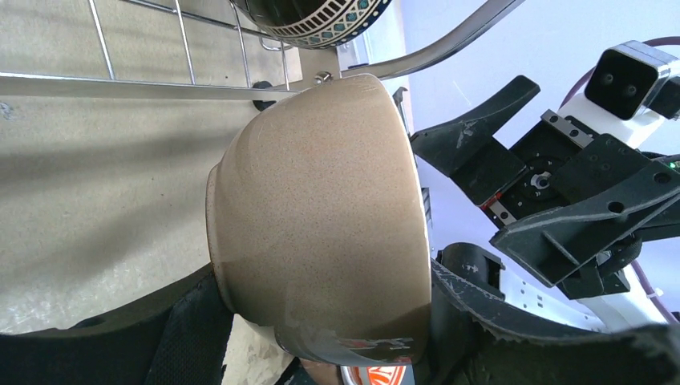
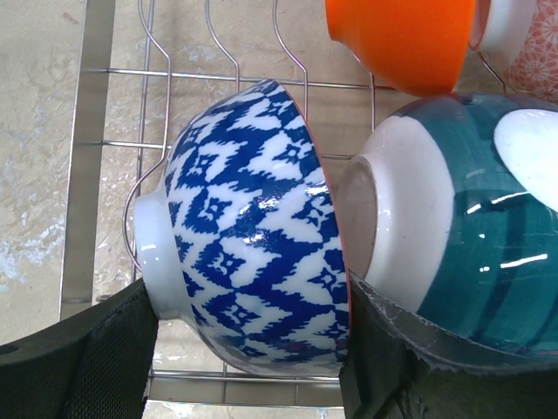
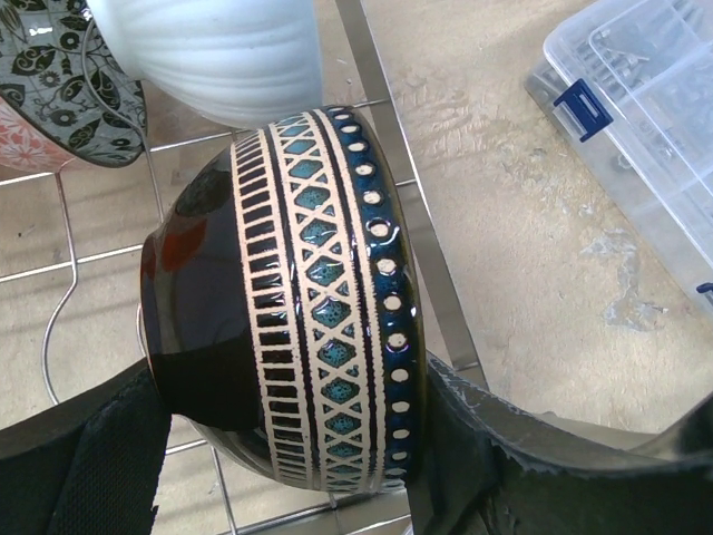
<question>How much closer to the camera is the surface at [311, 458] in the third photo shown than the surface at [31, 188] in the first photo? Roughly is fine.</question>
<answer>4 cm</answer>
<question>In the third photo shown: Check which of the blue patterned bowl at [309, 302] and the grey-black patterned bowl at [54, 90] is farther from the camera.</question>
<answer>The grey-black patterned bowl</answer>
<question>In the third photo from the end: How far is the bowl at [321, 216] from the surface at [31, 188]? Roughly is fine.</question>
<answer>13 cm</answer>
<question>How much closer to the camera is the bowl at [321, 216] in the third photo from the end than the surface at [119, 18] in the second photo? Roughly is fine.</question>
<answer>16 cm</answer>
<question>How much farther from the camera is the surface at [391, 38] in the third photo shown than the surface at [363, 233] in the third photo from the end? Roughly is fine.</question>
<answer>19 cm</answer>
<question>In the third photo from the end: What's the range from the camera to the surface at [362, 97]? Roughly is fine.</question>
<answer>10 cm</answer>
